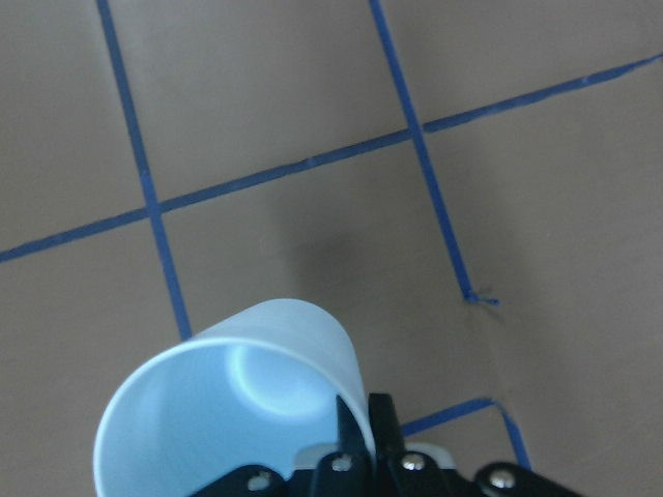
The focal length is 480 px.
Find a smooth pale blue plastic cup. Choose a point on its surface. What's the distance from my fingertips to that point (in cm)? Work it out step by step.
Where the fingertips would meet: pixel (371, 422), depth ≈ 16.0 cm
Smooth pale blue plastic cup: pixel (242, 393), depth ≈ 20.2 cm
Ahead = object depth - fingertip depth = 20.2 - 16.0 = 4.2 cm
Right of the fingertips ≈ -5.1 cm
Down from the fingertips ≈ 0.3 cm
Straight-line distance = √(ahead² + right² + down²) = √(4.2² + (-5.1)² + 0.3²) = 6.6 cm
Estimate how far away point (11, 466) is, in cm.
38.3
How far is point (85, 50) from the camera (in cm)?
42.8
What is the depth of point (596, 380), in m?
0.414
